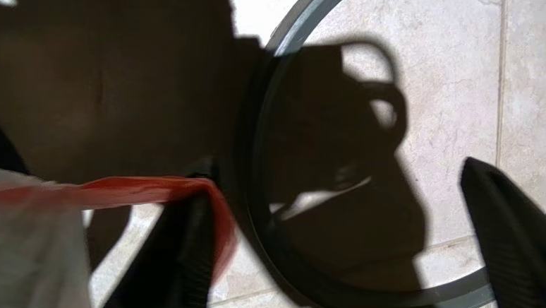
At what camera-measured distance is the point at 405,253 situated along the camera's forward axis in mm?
316

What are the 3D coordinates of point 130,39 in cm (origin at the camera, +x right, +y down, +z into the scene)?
(-7.0, -5.6, 23.8)

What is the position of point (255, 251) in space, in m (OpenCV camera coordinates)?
(-0.011, 0.064, 0.297)

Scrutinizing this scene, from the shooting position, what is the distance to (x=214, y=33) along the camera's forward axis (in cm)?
24.3

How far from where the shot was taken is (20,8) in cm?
22.7

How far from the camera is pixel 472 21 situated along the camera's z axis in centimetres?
25.7

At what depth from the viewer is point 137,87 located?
0.812 ft

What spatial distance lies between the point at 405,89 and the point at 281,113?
74 millimetres

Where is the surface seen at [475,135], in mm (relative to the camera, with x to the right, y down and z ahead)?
(131, -12, 286)

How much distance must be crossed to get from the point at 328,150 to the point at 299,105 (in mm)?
34

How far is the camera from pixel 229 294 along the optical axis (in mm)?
305

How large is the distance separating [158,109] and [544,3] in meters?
0.228

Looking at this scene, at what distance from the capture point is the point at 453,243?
317 mm

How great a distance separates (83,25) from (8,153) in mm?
77

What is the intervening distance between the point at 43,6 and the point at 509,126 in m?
0.271

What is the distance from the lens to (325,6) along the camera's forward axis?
23.8 cm

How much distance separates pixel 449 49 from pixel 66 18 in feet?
0.660

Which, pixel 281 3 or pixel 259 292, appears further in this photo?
pixel 259 292

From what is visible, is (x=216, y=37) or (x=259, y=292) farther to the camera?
(x=259, y=292)

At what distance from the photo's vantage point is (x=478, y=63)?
0.876 feet

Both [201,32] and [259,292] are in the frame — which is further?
[259,292]
